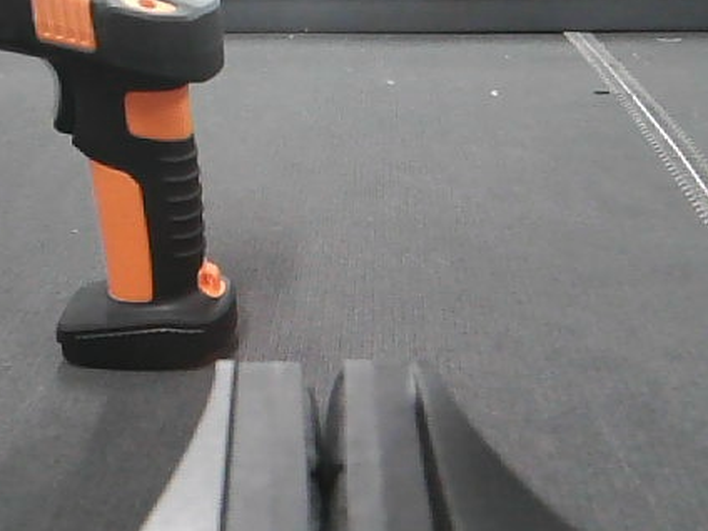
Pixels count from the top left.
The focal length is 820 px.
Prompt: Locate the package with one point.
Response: not in view

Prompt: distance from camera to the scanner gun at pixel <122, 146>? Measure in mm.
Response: around 311 mm

